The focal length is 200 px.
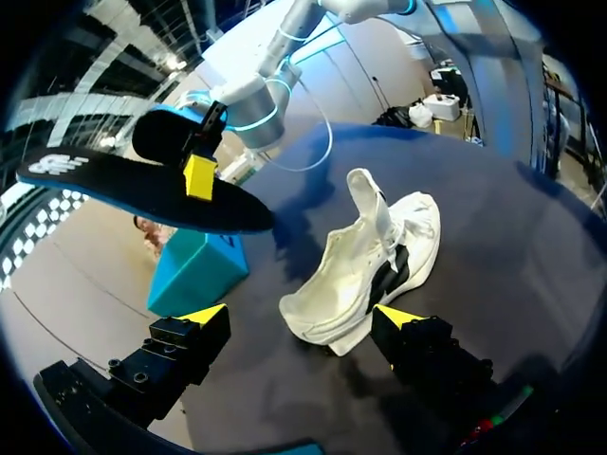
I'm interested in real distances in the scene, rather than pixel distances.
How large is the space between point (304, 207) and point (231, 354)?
16.07 inches

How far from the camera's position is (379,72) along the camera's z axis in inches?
68.30

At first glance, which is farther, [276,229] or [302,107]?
[302,107]

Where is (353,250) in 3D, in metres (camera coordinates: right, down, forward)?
(0.068, 0.024, 0.258)

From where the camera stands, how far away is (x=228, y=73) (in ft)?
3.993

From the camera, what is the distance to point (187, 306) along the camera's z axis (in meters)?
0.455

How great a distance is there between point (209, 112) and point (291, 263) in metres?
0.332

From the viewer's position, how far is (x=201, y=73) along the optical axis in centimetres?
144.0

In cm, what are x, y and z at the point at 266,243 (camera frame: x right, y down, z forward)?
(-9.2, 2.8, 53.0)

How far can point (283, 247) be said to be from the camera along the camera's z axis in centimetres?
48.1

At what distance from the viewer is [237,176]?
1.919 meters

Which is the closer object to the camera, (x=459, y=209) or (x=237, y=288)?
(x=459, y=209)

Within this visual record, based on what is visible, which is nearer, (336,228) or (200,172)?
(200,172)

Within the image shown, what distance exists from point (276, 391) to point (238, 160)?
6.470 ft

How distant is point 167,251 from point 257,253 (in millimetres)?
452

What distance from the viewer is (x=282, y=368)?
0.907ft

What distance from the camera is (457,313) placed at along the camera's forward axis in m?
0.188

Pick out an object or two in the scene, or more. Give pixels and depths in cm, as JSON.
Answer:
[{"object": "shoe", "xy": [370, 254], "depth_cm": 20.3}, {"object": "insole", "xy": [143, 185], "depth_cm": 10.5}]
